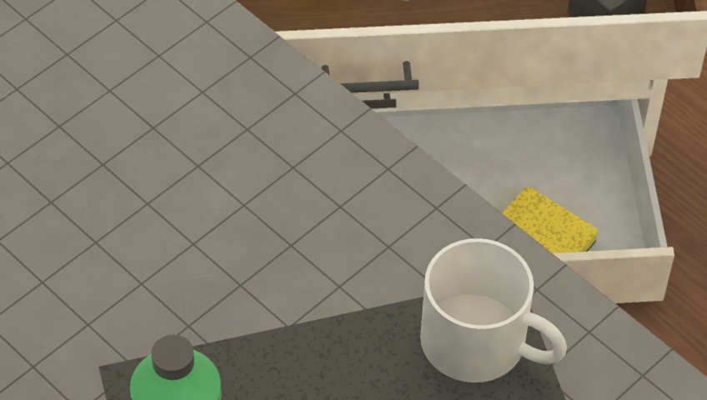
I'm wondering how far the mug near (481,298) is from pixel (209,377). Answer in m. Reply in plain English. About 0.28 m apart.
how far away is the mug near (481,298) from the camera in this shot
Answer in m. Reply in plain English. Looks like 1.72 m.
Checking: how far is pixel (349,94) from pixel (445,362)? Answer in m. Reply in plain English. The distance is about 0.29 m.
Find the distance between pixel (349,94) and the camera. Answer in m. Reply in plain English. Somewhere near 1.84 m.
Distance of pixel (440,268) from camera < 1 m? No.
